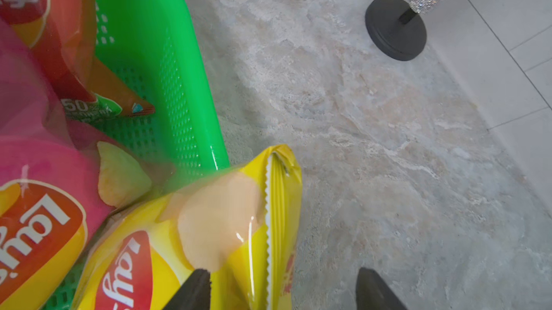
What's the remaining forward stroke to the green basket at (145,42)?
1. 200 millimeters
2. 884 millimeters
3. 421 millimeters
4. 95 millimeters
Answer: 1
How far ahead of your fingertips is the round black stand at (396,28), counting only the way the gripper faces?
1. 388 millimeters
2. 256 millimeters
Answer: 1
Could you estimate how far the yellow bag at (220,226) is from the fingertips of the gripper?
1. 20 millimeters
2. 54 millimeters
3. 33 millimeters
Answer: 3
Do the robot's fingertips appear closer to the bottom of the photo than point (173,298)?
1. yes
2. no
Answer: 2
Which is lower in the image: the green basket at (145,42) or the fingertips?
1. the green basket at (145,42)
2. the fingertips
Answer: 2
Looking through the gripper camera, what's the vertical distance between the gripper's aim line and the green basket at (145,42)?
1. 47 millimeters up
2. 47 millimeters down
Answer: 1
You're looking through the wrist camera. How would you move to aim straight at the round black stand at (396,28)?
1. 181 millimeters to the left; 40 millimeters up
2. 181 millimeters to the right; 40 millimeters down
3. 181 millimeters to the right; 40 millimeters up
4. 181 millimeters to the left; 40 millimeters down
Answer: 3
